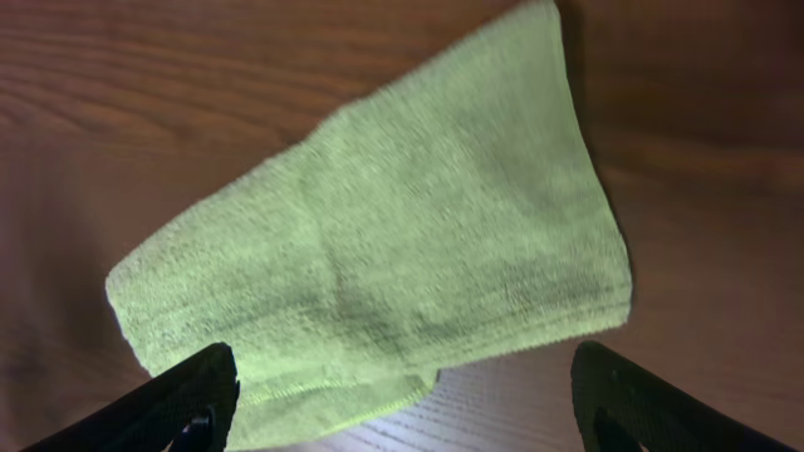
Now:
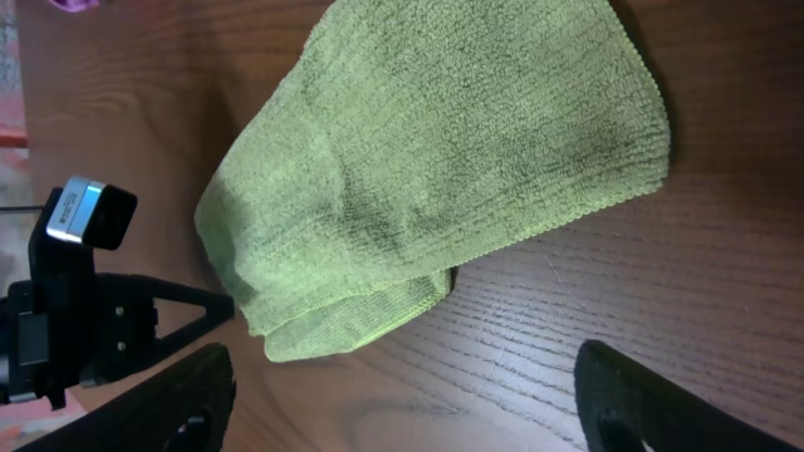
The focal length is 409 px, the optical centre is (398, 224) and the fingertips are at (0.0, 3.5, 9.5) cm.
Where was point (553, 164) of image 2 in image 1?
[552, 296]
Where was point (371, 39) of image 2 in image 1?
[395, 155]
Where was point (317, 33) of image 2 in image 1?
[327, 130]
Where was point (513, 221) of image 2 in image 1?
[517, 339]
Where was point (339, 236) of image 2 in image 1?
[335, 335]
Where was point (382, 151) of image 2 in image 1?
[386, 255]
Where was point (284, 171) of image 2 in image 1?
[253, 250]
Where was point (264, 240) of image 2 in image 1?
[220, 324]
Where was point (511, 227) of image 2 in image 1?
[514, 344]
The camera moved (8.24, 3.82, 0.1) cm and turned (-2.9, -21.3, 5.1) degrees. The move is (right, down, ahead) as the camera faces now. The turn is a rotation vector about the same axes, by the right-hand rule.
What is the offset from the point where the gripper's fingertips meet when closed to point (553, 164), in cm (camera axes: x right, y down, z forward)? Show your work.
Same point in image 1: (552, 296)
Lens distortion: small
Without the rotation = (552, 296) rotated by (2.9, 21.3, -5.1) degrees = (770, 265)
Shift in x = 770 - 553 = 217 px
Pixels from centre = 770 - 398 = 372 px
Depth = (focal length * move right - pixels from centre * move ahead) / shift = (409 * 8.24 - 372 * 0.1) / 217 = (3370.16 - 37.2) / 217 = 3332.96 / 217 = 15.4 cm
Right of the camera = (x - centre x) * depth / focal length = (553 - 398) * 15.4 / 409 = 5.8 cm
Down from the camera = (y - centre y) * depth / focal length = (164 - 224) * 15.4 / 409 = -2.3 cm
Offset = (right, down, depth) - fingertips = (5.8, -2.3, 15.4) - (0.0, 3.5, 9.5) = (5.8, -5.8, 5.9) cm
Between the fingers? no
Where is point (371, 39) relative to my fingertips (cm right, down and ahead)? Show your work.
Same point in image 1: (395, 155)
Lens distortion: small
Without the rotation = (395, 155) rotated by (2.9, 21.3, -5.1) degrees = (547, 121)
Shift in x = 547 - 371 = 176 px
Pixels from centre = 547 - 398 = 149 px
Depth = (focal length * move right - pixels from centre * move ahead) / shift = (409 * 8.24 - 149 * 0.1) / 176 = (3370.16 - 14.9) / 176 = 3355.26 / 176 = 19.1 cm
Right of the camera = (x - centre x) * depth / focal length = (371 - 398) * 19.1 / 409 = -1.3 cm
Down from the camera = (y - centre y) * depth / focal length = (39 - 224) * 19.1 / 409 = -8.6 cm
Offset = (right, down, depth) - fingertips = (-1.3, -8.6, 19.1) - (0.0, 3.5, 9.5) = (-1.3, -12.1, 9.6) cm
Between the fingers? no
